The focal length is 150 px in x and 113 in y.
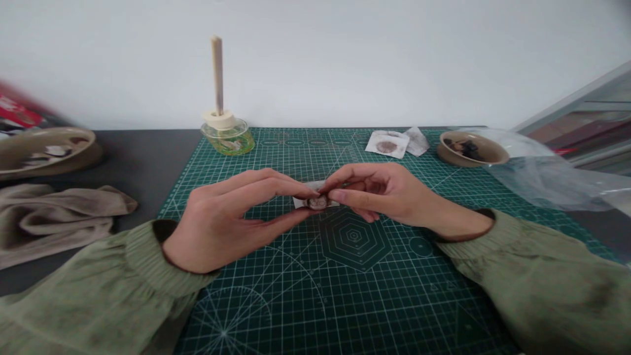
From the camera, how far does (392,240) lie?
0.642 ft

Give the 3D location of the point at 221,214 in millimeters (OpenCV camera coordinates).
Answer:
(-59, 32, 100)

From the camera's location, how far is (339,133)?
34.6cm

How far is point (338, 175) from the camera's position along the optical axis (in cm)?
16.4

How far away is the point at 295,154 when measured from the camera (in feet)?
0.948

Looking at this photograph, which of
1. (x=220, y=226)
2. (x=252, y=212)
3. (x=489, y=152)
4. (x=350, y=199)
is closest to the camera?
(x=220, y=226)

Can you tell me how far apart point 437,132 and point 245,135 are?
43.9cm

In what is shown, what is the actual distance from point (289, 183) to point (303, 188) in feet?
0.050

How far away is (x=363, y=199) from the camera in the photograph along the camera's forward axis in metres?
0.140

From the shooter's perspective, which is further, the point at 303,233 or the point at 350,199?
the point at 303,233

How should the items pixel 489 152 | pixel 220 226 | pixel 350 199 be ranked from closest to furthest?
pixel 220 226, pixel 350 199, pixel 489 152

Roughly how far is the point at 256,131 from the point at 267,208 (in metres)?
0.240

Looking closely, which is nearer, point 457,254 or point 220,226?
point 220,226

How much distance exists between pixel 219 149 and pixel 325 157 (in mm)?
184

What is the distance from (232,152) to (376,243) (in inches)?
11.16

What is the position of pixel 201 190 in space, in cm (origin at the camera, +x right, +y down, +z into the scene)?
(-8.5, 1.2, 11.6)

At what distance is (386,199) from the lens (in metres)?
0.139

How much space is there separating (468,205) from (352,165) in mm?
222

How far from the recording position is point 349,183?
190 mm

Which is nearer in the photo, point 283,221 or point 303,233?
point 283,221

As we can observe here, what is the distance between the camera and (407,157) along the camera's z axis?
306 millimetres

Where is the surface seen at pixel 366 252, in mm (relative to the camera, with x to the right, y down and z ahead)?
(64, 118, 184)

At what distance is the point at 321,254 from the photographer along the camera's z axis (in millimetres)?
181
